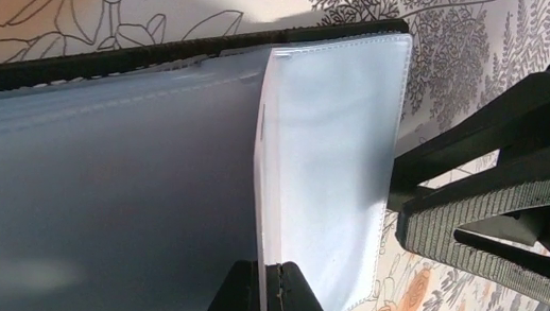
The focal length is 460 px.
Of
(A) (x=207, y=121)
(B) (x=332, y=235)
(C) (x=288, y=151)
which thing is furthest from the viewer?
(B) (x=332, y=235)

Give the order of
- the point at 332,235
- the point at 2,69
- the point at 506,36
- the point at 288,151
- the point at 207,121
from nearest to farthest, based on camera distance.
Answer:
the point at 2,69 < the point at 207,121 < the point at 288,151 < the point at 332,235 < the point at 506,36

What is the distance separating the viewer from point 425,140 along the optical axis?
7.61 inches

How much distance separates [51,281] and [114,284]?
0.012 m

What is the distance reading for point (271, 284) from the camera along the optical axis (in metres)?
0.082

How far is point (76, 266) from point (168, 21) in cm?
4.6

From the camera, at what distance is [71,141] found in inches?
2.66

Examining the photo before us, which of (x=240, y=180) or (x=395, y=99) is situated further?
(x=395, y=99)

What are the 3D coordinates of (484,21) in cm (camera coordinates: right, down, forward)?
(9.5, -6.1, 20.6)

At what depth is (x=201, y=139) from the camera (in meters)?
0.087

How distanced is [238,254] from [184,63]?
0.045 metres

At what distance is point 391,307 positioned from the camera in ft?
0.727

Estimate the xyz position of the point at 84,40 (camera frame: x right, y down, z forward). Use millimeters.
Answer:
(-32, -19, 74)

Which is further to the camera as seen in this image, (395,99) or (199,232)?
(395,99)

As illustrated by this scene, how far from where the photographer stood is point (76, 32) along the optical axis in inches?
2.87

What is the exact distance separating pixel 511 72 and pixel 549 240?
112mm

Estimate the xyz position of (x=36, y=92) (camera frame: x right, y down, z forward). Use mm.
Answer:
(-35, -9, 65)

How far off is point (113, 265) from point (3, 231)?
0.021m

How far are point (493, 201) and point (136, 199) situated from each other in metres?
0.104

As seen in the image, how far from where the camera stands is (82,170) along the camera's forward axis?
7.0 cm

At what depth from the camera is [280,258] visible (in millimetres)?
120

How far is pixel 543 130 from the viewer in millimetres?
165
